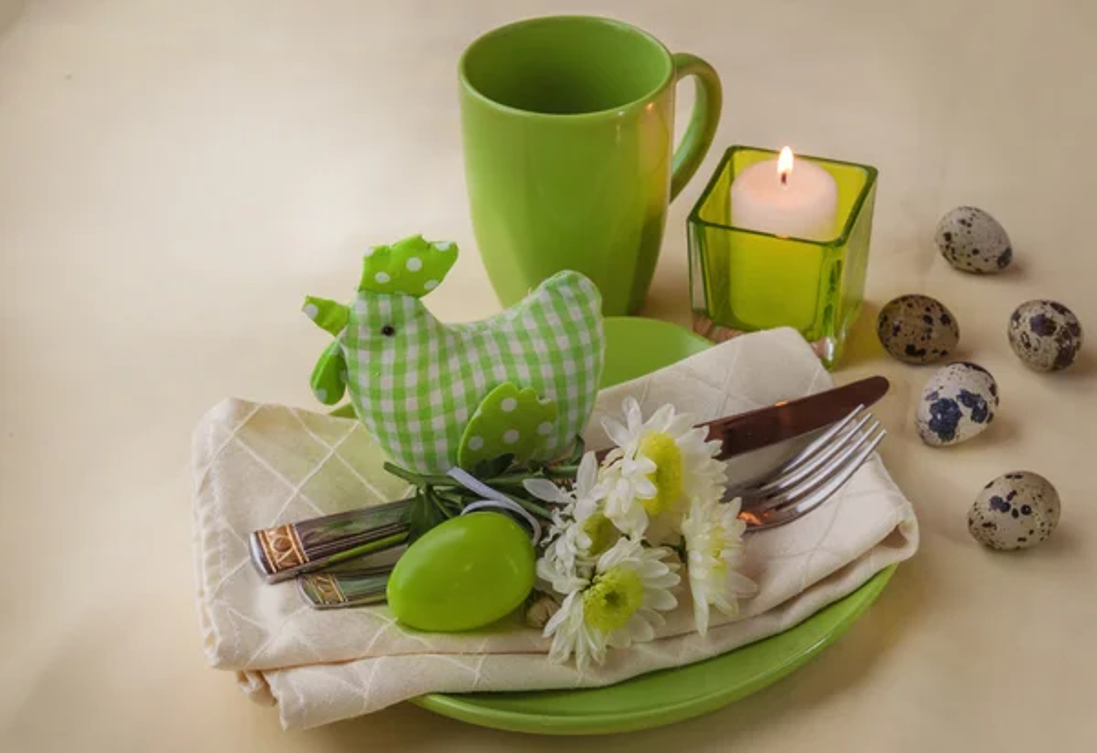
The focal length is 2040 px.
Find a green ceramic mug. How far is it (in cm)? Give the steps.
Position in the image: (576, 152)
Opposite edges: (587, 17), (606, 313)
Span in pixels = sqrt((606 - 587)**2 + (313 - 17)**2) = 297 px
Actual span ~ 11.6 cm
Distance from the camera = focal length * actual span / span in pixels = 2040 * 11.6 / 297 = 79.7 cm
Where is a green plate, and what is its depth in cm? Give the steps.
Position in the image: (666, 684)
Opposite edges: (626, 731), (706, 340)
Span in pixels = sqrt((706 - 626)**2 + (731 - 340)**2) = 399 px
Actual span ~ 12.7 cm
Distance from the camera = focal length * actual span / span in pixels = 2040 * 12.7 / 399 = 64.9 cm
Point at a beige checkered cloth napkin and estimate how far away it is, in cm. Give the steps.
Position in the image: (496, 658)
Opposite edges: (200, 587), (907, 505)
Span in pixels = sqrt((907 - 200)**2 + (587 - 505)**2) = 712 px
Actual span ~ 23.5 cm
Distance from the camera = focal length * actual span / span in pixels = 2040 * 23.5 / 712 = 67.3 cm
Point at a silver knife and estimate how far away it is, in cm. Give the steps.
Position in the image: (394, 530)
Opposite edges: (256, 558), (887, 388)
Span in pixels = sqrt((887 - 256)**2 + (558 - 388)**2) = 653 px
Actual span ~ 21.9 cm
Distance from the camera = focal length * actual span / span in pixels = 2040 * 21.9 / 653 = 68.4 cm
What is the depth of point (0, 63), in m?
1.057
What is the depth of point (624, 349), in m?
0.780
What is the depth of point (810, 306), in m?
0.793
